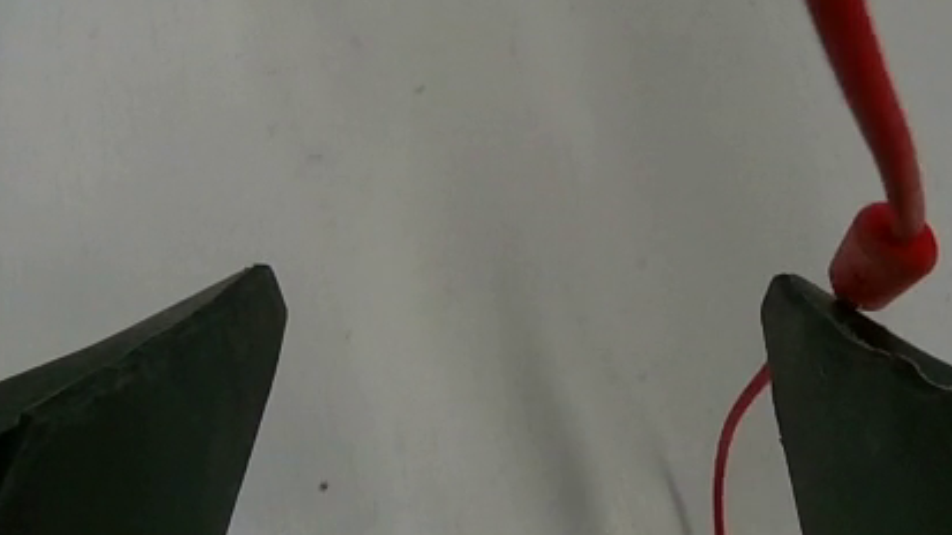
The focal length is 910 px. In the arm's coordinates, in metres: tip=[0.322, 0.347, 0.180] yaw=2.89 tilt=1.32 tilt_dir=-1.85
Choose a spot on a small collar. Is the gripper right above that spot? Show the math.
Small collar: pixel (884, 252)
Spot straight below the gripper: (490, 449)
Offset right in the image ~ 0.047 m
Offset up in the image ~ -0.003 m
Image right, in the arm's axes = (cos(yaw), sin(yaw)) = (cos(2.89), sin(2.89)) = (-0.969, 0.249)
Image up, in the arm's axes = (-sin(yaw), cos(yaw)) = (-0.249, -0.969)
Move = offset right * image right + offset up * image up = 0.047 * (-0.969, 0.249) + (-0.003) * (-0.249, -0.969) = (-0.045, 0.015) m
Target = tip + move = (0.322, 0.347) + (-0.045, 0.015) = (0.277, 0.362) m
Distance to move = sqrt((-0.045)**2 + 0.015**2) = 0.047 m
Lined up (within 0.02 m)? 0.047 >= 0.02, so no
